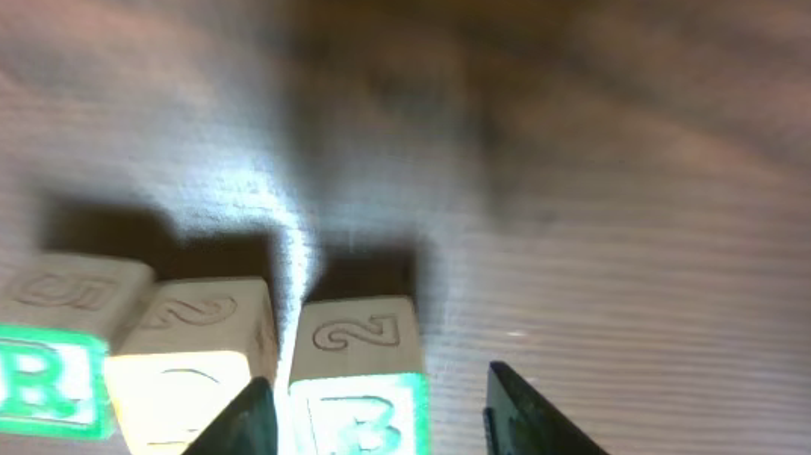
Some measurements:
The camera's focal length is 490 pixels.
Left or right: which way must the jaws travel to line up with the block near (x=200, y=340)? -> Going by the photo, left.
From the tips of the fingers, how far is it to the cube near (x=29, y=342)? -> Close to 0.069 meters.
How far does the block near (x=200, y=340) lie from the point of view of this shot? -> 0.103 meters from the camera.
How far do you have to raise or lower the gripper, in its own frame, to point straight at the block near (x=200, y=340)? -> I'd say 0.007 meters up.
